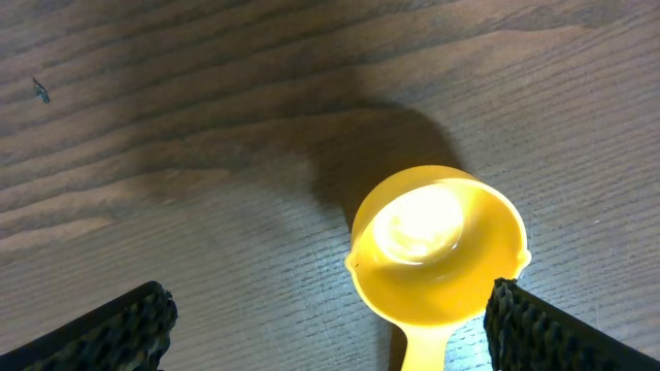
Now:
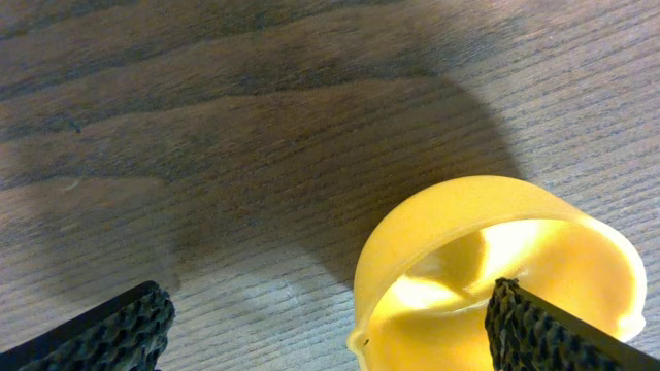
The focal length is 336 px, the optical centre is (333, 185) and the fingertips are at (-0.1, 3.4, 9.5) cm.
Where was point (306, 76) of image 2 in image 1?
[322, 107]
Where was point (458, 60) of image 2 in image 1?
[417, 96]
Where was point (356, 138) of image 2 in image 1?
[353, 144]
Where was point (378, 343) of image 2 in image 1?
[368, 272]
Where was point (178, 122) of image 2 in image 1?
[243, 134]
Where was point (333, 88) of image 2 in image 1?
[339, 113]
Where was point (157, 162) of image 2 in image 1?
[228, 159]
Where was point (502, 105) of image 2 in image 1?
[448, 124]
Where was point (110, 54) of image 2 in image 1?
[205, 94]
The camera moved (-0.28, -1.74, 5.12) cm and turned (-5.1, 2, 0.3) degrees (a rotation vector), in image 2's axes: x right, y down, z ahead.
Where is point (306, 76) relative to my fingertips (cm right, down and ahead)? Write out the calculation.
Same point in image 1: (322, 107)
Lens distortion: small
With the camera's turn undone = (322, 107) rotated by (5.1, -2, -0.3) degrees = (309, 75)
Parallax in x = 309 - 306 = 3 px, too small to triangulate
Depth: about 8.8 cm
Right of the camera = (x - centre x) * depth / focal length = (306 - 333) * 8.8 / 336 = -0.7 cm
Down from the camera = (y - centre y) * depth / focal length = (76 - 185) * 8.8 / 336 = -2.9 cm
Offset = (right, down, depth) - fingertips = (-0.7, -2.9, 8.8) - (-0.1, 3.4, 9.5) = (-0.6, -6.3, -0.7) cm
Between the fingers? no
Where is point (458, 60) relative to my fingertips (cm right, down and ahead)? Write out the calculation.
Same point in image 1: (417, 96)
Lens distortion: small
With the camera's turn undone = (417, 96) rotated by (5.1, -2, -0.3) degrees = (406, 64)
Parallax in x = 406 - 458 = -52 px
Pixels from centre = 406 - 333 = 73 px
Depth = (focal length * move right - pixels from centre * move ahead) / parallax = (336 * (-0.28) - 73 * 5.12) / (-52) = (-94.08 - 373.76) / (-52) = -467.84 / (-52) = 9.0 cm
Right of the camera = (x - centre x) * depth / focal length = (458 - 333) * 9.0 / 336 = 3.3 cm
Down from the camera = (y - centre y) * depth / focal length = (60 - 185) * 9.0 / 336 = -3.3 cm
Offset = (right, down, depth) - fingertips = (3.3, -3.3, 9.0) - (-0.1, 3.4, 9.5) = (3.4, -6.7, -0.5) cm
Between the fingers? no
